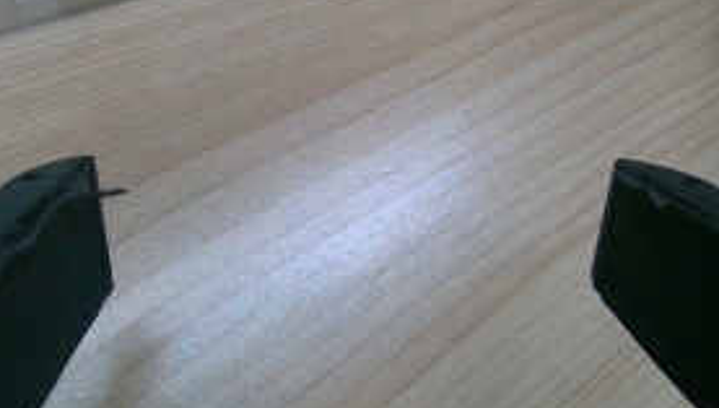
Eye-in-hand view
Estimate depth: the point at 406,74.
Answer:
Roughly 176 mm
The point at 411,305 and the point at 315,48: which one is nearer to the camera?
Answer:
The point at 411,305
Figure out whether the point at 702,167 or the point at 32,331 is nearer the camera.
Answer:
The point at 32,331
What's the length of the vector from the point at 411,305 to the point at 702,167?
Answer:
Roughly 111 mm
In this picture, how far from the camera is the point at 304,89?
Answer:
Roughly 164 mm
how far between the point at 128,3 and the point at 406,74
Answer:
Roughly 88 mm
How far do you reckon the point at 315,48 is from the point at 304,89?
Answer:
Roughly 17 mm
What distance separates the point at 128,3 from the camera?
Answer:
Roughly 165 mm
